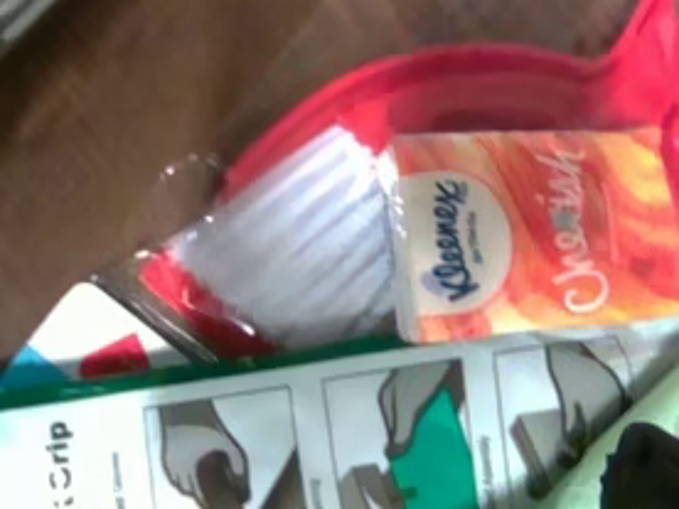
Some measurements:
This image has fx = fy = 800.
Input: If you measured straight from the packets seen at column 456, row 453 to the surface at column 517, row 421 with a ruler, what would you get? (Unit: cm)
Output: 2.0 cm
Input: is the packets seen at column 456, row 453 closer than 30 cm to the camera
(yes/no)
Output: Yes
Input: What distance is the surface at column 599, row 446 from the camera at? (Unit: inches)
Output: 9.0 in
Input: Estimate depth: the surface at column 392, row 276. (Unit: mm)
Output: 242 mm
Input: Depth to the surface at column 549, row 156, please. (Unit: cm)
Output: 21.9 cm
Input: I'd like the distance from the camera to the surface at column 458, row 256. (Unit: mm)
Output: 211 mm
